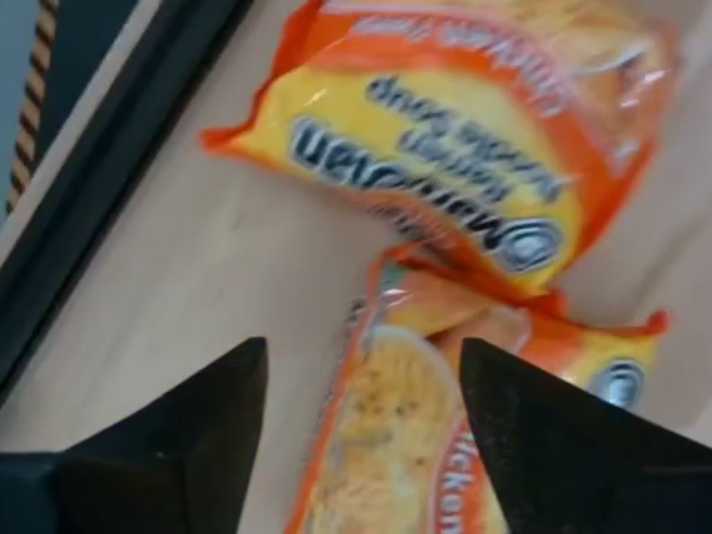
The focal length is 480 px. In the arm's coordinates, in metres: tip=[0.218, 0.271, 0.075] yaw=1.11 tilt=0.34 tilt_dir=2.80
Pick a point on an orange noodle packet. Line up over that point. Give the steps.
Orange noodle packet: pixel (466, 110)
Spot straight below the gripper: (352, 319)
Gap right in the picture ~ 0.034 m
Gap up in the picture ~ 0.068 m
Picture right, in the arm's axes = (cos(yaw), sin(yaw)) = (cos(1.11), sin(1.11)) = (0.445, 0.896)
Picture up, in the arm's axes = (-sin(yaw), cos(yaw)) = (-0.896, 0.445)
Move = gap right * picture right + gap up * picture up = 0.034 * (0.445, 0.896) + 0.068 * (-0.896, 0.445) = (-0.046, 0.061) m
Goal = tip + move = (0.218, 0.271) + (-0.046, 0.061) = (0.172, 0.332) m
Distance to move = sqrt((-0.046)**2 + 0.061**2) = 0.076 m
Lined up already (within 0.02 m)? 0.076 >= 0.02, so no
